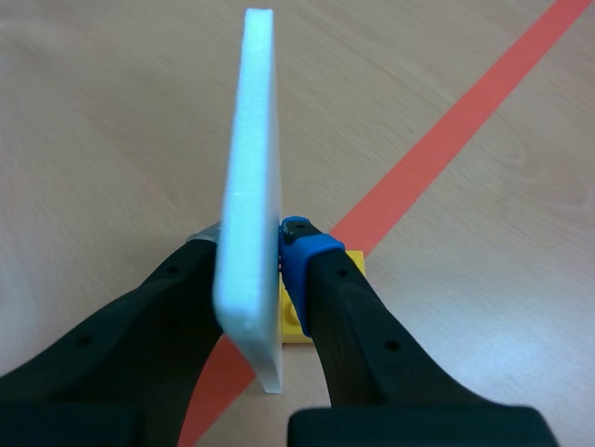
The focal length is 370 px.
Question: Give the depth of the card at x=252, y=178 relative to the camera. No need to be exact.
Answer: That's 7 cm.

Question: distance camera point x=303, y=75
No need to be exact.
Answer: The camera is 21 cm from point x=303, y=75.

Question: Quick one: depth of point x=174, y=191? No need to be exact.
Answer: About 17 cm from the camera.

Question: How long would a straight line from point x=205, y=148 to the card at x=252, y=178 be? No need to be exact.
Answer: I get 12 cm.

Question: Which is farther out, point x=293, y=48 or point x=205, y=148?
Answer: It would be point x=293, y=48.

